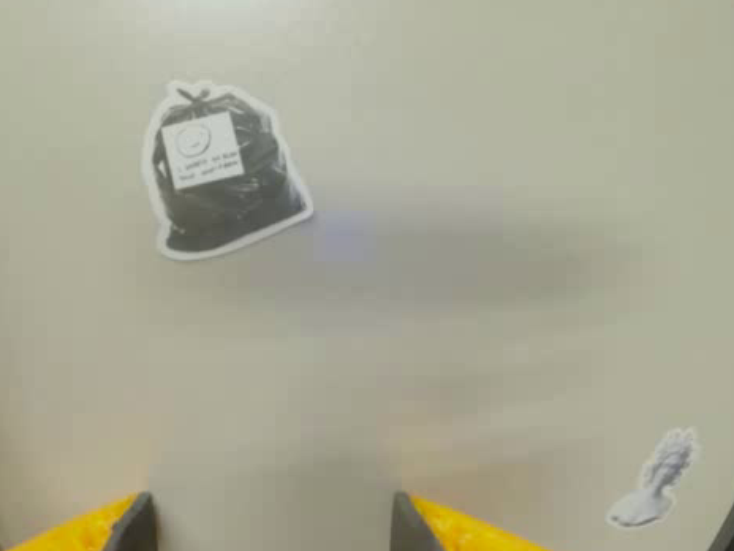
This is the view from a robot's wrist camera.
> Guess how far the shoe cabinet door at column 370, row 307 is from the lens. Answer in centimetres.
14.0 cm or so.
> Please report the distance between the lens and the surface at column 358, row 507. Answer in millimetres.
Its depth is about 143 mm.
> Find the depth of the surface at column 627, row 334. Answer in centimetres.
15.0 cm.
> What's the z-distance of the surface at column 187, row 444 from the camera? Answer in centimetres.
Close to 13.7 cm.
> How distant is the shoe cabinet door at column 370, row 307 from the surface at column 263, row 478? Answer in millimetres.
I'd say 66 mm.
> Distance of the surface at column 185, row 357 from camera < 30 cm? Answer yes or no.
yes
